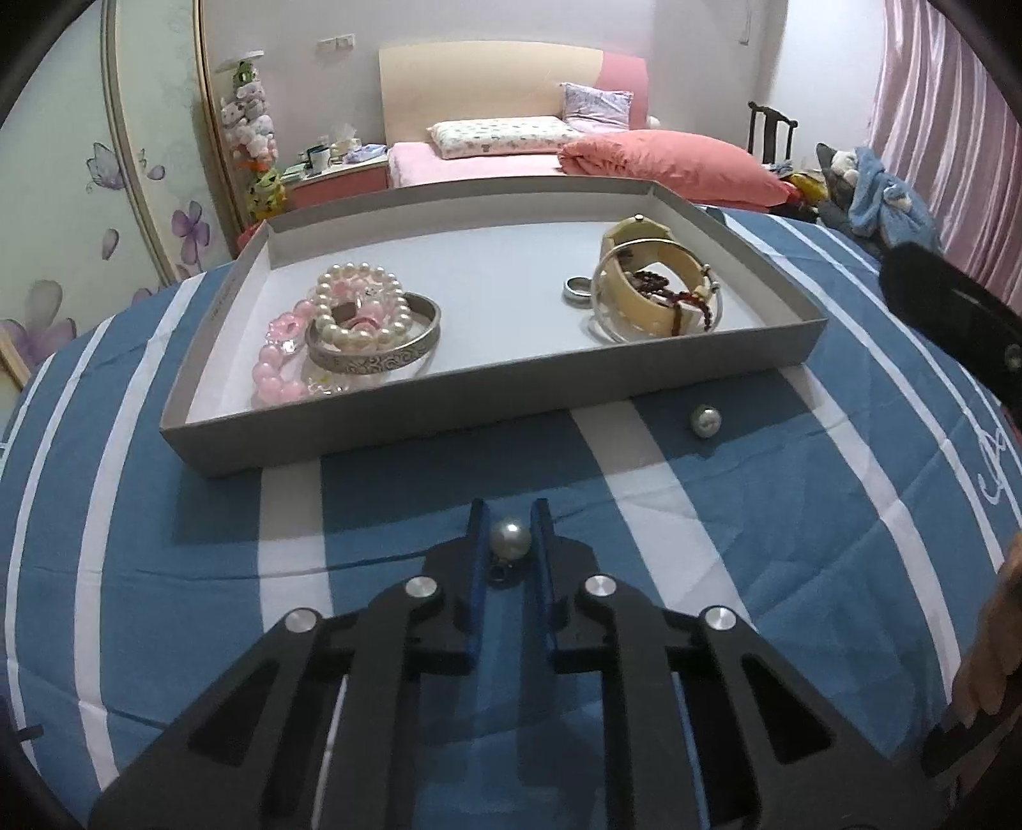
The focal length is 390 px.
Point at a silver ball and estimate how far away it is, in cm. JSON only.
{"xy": [509, 534], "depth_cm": 11.7}
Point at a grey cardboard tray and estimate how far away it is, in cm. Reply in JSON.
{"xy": [427, 405], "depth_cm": 13.3}
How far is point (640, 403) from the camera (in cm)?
16.3
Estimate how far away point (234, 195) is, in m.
1.39
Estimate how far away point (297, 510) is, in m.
0.13
